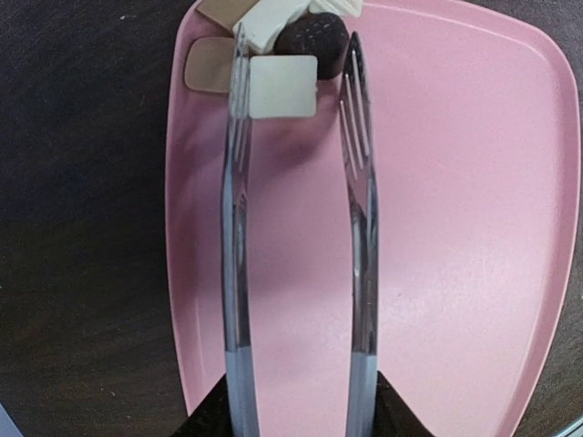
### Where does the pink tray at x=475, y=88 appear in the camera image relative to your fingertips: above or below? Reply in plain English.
The pink tray at x=475, y=88 appears above the fingertips in the camera image.

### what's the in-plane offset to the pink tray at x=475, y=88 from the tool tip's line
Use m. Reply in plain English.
Pointing the fingers straight at the pink tray at x=475, y=88 calls for a shift of 0.089 meters to the right and 0.099 meters up.

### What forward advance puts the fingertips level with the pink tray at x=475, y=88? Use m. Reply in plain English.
The remaining forward travel before the fingers are even with the pink tray at x=475, y=88 is 0.086 meters.

